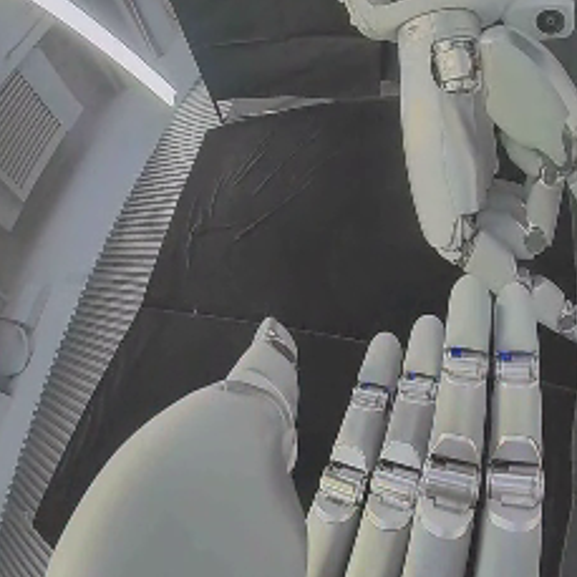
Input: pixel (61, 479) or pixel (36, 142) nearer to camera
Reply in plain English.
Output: Pixel (61, 479).
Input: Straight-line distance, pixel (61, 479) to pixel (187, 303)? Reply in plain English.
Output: ~25.5 inches
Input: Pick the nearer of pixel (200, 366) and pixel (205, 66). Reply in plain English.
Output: The closer one is pixel (200, 366).
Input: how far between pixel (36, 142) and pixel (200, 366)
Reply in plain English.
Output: Around 77.8 inches, point to point.
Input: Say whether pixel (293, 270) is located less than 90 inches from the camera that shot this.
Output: Yep.
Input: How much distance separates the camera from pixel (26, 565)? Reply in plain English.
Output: Close to 34.2 inches.
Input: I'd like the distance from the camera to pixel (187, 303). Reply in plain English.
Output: 42.8 inches or so.
